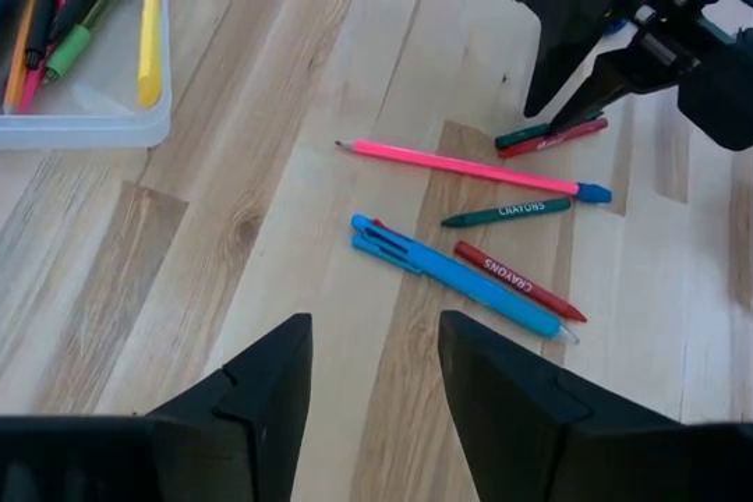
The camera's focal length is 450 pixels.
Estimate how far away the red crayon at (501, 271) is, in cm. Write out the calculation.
Actual size: about 8.9 cm
Endpoints: (455, 244), (583, 321)
Size in pixels = sqrt((583 - 455)^2 + (321 - 244)^2) = 149 px
Distance from the camera = focal length * actual size / size in pixels = 450 * 8.9 / 149 = 26.9 cm
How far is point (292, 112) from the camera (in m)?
0.288
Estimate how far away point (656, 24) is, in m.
0.216
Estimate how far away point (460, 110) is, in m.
0.305
